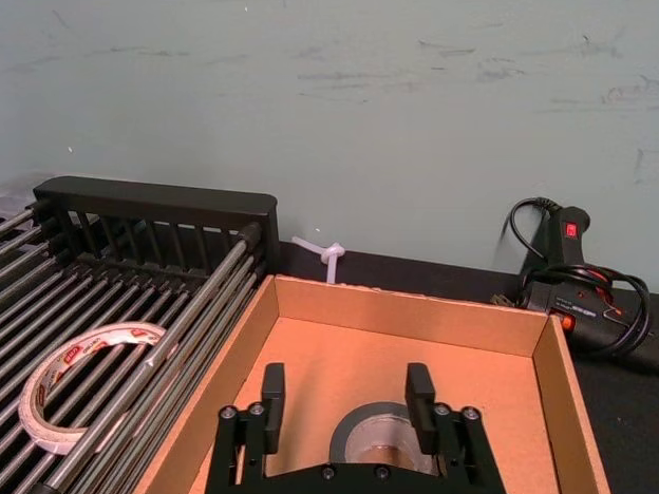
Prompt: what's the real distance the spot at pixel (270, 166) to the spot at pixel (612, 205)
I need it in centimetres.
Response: About 29.0 cm.

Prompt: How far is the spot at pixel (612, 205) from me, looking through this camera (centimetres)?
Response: About 32.3 cm.

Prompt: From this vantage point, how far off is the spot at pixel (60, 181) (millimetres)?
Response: About 356 mm.

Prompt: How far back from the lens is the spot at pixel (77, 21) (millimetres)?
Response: About 378 mm.

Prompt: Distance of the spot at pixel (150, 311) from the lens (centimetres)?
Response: About 32.0 cm.

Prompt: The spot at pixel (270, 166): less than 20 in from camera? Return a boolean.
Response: True

